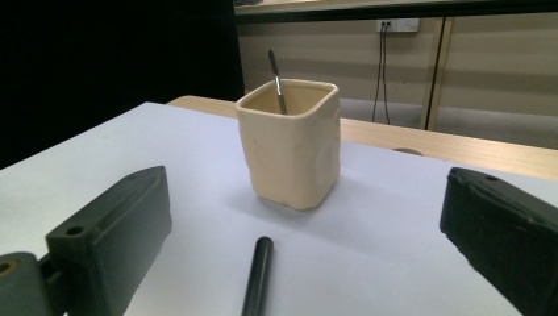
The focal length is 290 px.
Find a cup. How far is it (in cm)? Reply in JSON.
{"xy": [291, 142], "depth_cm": 24.1}
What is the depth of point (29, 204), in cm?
36.6
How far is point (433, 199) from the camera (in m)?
0.28
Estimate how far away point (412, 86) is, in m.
1.35
